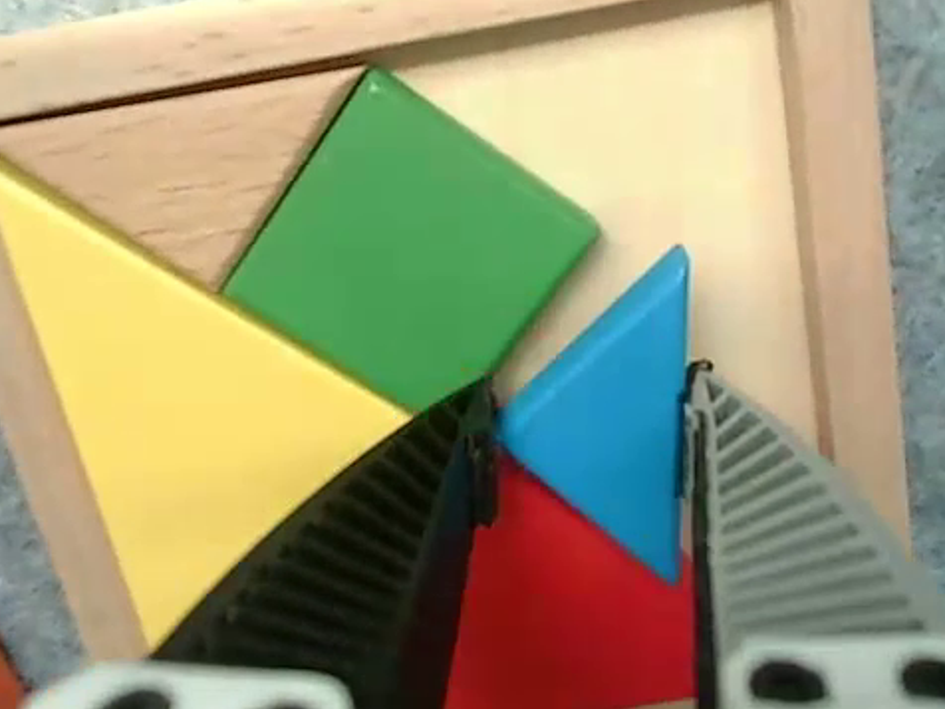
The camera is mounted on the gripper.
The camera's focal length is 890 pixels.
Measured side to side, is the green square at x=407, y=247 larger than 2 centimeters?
yes
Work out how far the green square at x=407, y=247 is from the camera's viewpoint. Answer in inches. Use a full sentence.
Relative to the camera, the green square at x=407, y=247 sits at a depth of 4.5 inches.
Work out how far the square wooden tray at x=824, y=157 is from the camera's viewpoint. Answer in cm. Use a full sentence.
The square wooden tray at x=824, y=157 lies at roughly 11.5 centimeters from the camera.
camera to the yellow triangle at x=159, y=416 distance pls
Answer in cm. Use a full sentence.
The distance from the camera to the yellow triangle at x=159, y=416 is 12.0 centimeters.
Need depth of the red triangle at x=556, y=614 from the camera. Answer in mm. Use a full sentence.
The red triangle at x=556, y=614 is at a depth of 131 millimeters.
